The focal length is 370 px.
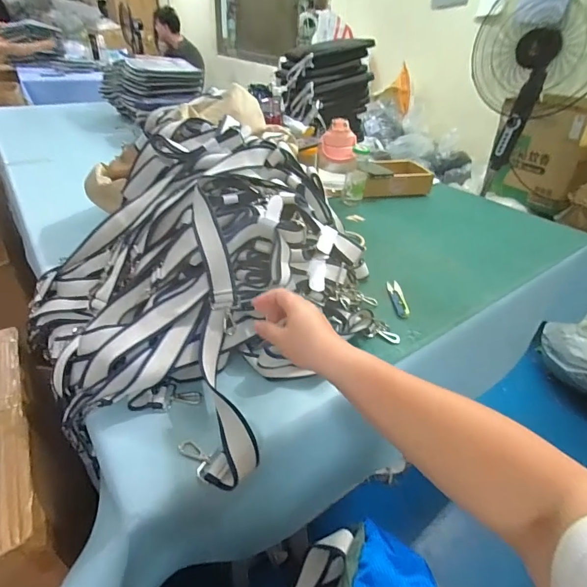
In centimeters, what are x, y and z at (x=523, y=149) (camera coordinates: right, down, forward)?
(101.7, -63.6, 163.3)

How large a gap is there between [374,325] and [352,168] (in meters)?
0.586

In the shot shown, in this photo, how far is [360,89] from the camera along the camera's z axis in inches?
51.48

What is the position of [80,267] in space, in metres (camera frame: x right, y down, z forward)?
(-0.386, -0.047, 0.669)

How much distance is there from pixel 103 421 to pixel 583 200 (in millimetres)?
1734

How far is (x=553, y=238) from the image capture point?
97.4 cm

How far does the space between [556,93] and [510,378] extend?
3.718ft

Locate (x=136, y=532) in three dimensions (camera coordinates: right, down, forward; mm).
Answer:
(-162, 246, 380)

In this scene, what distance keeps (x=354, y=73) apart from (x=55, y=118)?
1.524m

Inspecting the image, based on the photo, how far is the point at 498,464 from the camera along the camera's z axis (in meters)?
0.293

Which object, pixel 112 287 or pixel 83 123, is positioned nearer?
pixel 112 287

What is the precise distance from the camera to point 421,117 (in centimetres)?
218.7

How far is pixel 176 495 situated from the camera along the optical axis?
0.408 metres

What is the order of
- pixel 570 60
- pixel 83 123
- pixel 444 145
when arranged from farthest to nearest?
pixel 444 145 → pixel 83 123 → pixel 570 60

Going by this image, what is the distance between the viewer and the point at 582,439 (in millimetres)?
1359

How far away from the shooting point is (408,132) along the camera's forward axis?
89.24 inches

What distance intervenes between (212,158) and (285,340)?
1.298 feet

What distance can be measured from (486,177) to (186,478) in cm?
193.2

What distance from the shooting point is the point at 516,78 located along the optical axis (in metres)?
1.415

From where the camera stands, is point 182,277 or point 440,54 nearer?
point 182,277

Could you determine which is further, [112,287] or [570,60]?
[570,60]

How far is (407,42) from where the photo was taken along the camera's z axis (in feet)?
6.979

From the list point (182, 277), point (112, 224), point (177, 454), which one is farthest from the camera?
point (112, 224)
